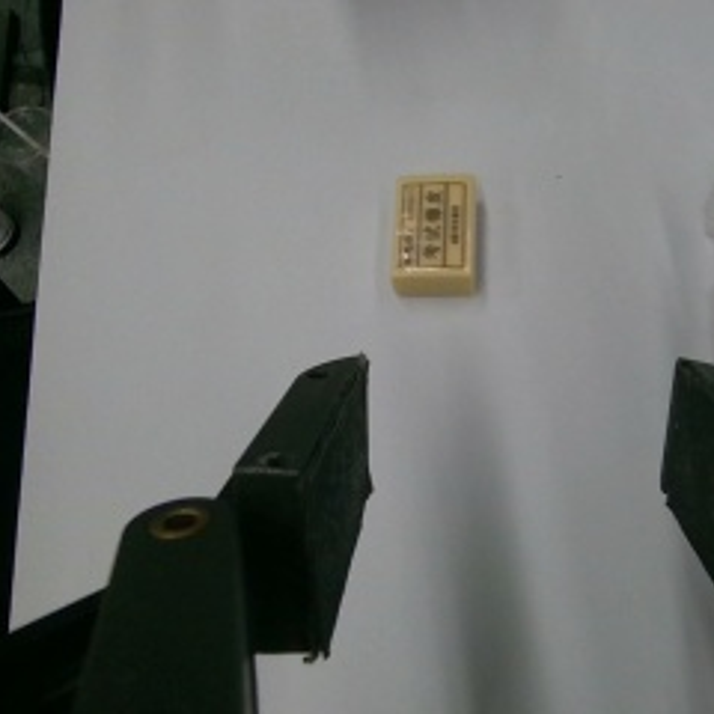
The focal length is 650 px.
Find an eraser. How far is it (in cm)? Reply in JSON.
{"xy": [435, 233], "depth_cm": 17.8}
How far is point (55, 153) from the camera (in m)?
0.212
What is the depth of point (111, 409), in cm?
17.9
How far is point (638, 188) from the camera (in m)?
0.194
